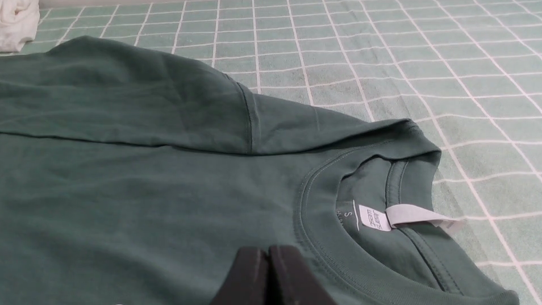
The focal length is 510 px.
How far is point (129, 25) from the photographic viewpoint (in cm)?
66.9

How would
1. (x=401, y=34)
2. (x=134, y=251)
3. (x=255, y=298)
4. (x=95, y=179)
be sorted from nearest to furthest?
(x=255, y=298), (x=134, y=251), (x=95, y=179), (x=401, y=34)

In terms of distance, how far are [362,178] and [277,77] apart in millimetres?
193

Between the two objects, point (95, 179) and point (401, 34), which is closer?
point (95, 179)

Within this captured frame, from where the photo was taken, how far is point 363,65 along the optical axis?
538mm

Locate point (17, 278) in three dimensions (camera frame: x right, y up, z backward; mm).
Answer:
(-155, -77, -312)

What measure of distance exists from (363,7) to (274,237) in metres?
0.44

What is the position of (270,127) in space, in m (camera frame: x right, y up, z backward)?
(-0.001, 0.020, -0.416)

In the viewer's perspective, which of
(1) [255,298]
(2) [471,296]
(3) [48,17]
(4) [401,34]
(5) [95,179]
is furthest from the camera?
(3) [48,17]

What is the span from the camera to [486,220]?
1.117ft

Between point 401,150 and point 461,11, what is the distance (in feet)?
1.07

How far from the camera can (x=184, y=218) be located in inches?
13.75

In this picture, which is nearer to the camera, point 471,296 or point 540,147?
point 471,296

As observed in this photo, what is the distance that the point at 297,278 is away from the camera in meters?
0.10

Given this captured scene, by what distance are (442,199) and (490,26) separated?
32.1 centimetres

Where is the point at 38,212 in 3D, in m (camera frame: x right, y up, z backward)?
(-0.166, -0.043, -0.363)

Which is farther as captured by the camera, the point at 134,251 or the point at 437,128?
the point at 437,128

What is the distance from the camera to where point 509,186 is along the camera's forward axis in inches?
14.46

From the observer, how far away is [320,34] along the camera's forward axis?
61.0 centimetres

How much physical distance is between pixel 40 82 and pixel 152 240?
0.28m

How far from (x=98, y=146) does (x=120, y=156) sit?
0.03 m

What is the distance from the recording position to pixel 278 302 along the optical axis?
3.70 inches

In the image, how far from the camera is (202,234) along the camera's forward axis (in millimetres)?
336
